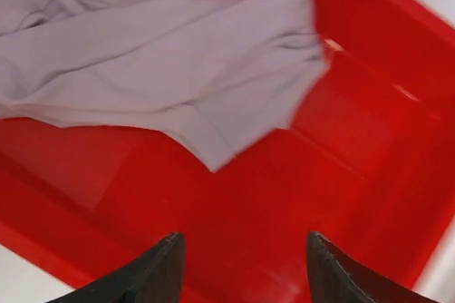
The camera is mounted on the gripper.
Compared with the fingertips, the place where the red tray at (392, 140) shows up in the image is higher.
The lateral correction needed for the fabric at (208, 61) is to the left.
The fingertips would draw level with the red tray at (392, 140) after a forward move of 16.4cm.
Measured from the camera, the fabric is 27.4cm away.
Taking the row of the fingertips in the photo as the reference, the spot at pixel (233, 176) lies above it.
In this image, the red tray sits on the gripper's right.
